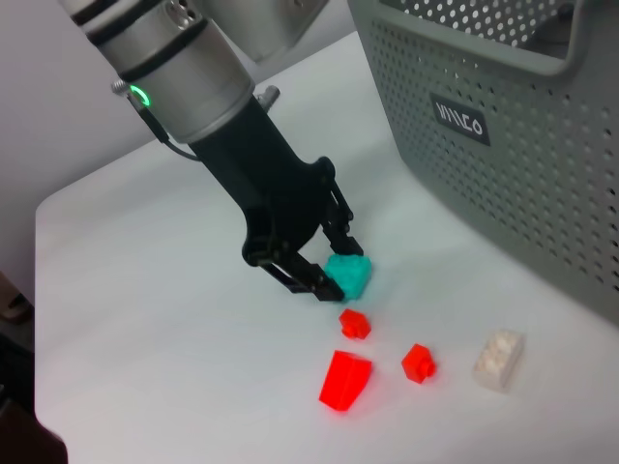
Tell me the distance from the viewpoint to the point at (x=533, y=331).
Approximately 33.9 cm.
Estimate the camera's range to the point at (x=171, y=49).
I'd say 28.2 cm.
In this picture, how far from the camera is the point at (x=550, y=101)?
Estimated at 25.6 cm.
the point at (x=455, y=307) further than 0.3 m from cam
Yes.
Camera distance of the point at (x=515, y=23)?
The point at (x=515, y=23) sits about 51.5 cm away.
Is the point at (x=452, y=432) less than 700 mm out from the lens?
Yes.
